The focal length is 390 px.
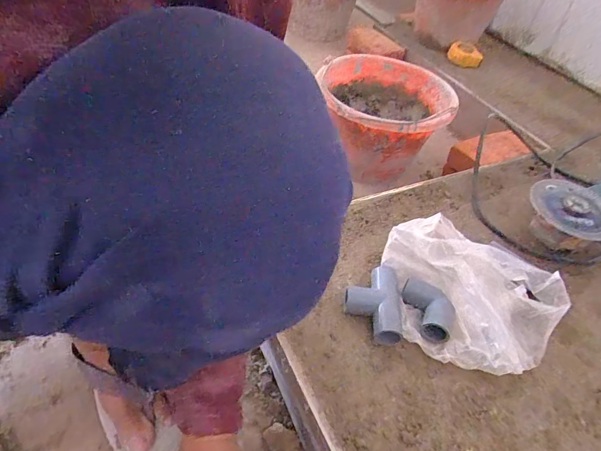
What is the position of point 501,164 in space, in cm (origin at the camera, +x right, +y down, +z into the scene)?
(32.2, -9.8, 62.2)

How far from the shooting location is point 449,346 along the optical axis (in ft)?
1.254

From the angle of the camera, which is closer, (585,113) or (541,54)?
(585,113)

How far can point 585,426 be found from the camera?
0.359 m

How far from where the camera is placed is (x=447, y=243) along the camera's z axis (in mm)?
422

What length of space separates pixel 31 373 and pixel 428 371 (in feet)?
1.390

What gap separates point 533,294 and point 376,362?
19.1cm

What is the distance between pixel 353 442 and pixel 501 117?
2.092 ft

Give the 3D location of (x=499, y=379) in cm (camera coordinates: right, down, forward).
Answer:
(19.4, 15.0, 37.8)

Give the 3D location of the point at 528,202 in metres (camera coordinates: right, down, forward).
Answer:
(0.285, -0.028, 0.486)

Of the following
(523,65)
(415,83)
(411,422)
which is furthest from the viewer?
(523,65)

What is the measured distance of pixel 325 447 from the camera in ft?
1.101

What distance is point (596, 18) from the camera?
754 millimetres

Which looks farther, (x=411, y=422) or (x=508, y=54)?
(x=508, y=54)

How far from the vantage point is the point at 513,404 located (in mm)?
363

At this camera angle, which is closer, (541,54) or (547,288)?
(547,288)

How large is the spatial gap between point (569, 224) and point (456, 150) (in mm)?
292

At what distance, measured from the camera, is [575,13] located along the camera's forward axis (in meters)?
0.794

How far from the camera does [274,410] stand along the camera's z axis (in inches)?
16.68

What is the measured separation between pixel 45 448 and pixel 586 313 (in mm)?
591

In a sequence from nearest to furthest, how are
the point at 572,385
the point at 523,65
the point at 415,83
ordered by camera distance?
1. the point at 572,385
2. the point at 415,83
3. the point at 523,65

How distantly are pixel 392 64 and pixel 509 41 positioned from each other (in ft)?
1.203

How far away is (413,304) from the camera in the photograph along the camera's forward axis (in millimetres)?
416
